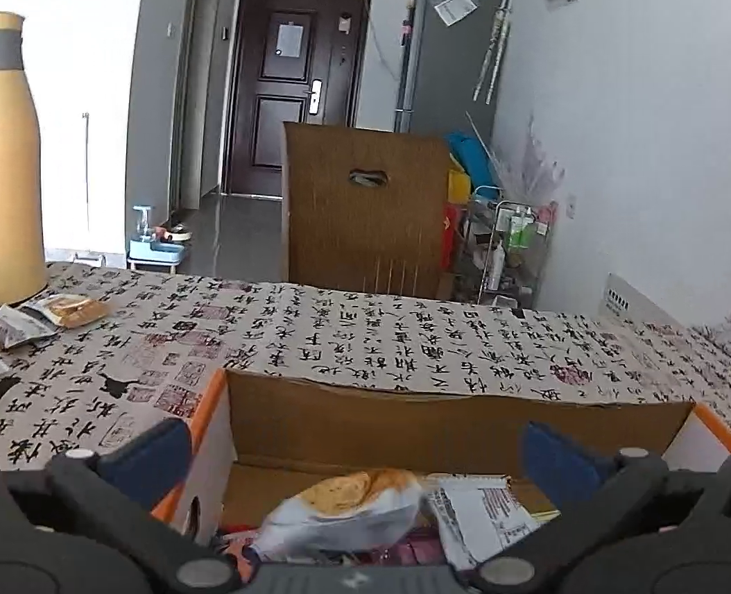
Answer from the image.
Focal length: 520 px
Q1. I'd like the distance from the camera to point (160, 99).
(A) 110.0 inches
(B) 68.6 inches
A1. (A)

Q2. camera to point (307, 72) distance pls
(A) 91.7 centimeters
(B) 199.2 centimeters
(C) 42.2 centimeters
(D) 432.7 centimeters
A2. (D)

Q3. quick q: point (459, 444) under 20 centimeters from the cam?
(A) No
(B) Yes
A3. (A)

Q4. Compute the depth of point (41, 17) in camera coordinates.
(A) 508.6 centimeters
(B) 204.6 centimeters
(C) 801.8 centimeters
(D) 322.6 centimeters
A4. (B)

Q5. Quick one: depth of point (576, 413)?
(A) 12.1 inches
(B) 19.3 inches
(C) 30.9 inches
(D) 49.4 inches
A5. (A)

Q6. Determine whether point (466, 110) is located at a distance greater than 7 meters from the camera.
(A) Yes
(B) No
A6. (B)

